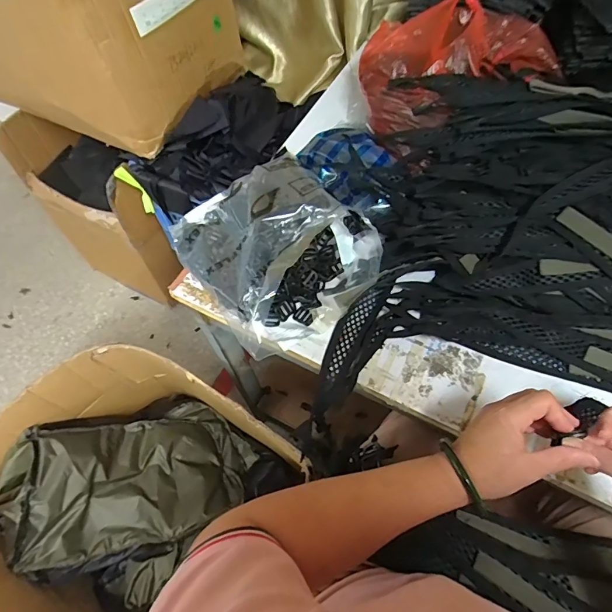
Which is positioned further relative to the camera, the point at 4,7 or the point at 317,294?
the point at 4,7

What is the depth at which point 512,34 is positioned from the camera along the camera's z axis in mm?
613

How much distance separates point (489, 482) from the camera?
35.0 centimetres

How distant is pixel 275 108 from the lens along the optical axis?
90.9 cm

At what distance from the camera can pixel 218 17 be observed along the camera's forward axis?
89.0 cm

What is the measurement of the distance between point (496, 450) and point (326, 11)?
955mm

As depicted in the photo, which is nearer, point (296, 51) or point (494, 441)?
point (494, 441)

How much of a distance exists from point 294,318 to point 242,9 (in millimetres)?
953

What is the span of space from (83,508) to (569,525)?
861 mm

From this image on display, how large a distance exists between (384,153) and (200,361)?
0.936m

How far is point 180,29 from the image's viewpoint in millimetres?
820

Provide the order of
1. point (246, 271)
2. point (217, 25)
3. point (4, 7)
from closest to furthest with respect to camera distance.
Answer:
point (246, 271)
point (4, 7)
point (217, 25)

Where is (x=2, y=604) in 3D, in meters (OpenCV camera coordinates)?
(-0.488, 0.478, 0.656)

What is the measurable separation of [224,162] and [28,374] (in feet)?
3.324

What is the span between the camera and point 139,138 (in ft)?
2.906

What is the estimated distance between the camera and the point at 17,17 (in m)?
0.737

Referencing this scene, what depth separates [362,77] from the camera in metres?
0.675

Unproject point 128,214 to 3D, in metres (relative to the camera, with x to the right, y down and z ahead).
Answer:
(-0.450, -0.231, 1.033)

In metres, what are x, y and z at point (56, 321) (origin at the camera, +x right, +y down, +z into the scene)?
(-0.866, 0.054, 1.417)

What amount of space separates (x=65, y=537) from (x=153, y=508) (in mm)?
165

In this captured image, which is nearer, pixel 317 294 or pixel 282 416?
pixel 317 294

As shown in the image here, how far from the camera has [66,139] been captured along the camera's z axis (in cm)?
123.3

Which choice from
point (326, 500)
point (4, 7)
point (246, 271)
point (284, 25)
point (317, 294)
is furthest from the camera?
point (284, 25)
